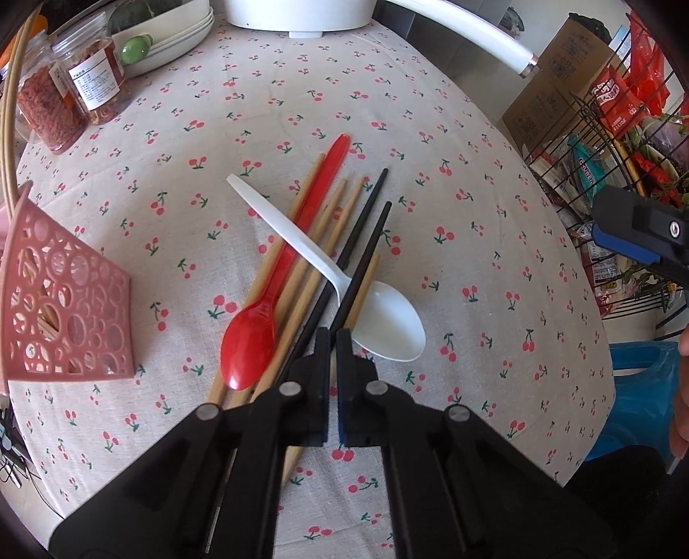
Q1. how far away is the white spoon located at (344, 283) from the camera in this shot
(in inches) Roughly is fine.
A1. 6 in.

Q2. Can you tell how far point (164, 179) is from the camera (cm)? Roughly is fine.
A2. 16 cm.

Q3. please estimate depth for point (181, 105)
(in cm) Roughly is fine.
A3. 18 cm.

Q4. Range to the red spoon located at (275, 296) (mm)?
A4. 140 mm.

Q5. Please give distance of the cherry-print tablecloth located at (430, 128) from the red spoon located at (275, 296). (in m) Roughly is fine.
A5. 0.20 m.

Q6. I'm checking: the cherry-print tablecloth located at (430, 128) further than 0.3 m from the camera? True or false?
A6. False.

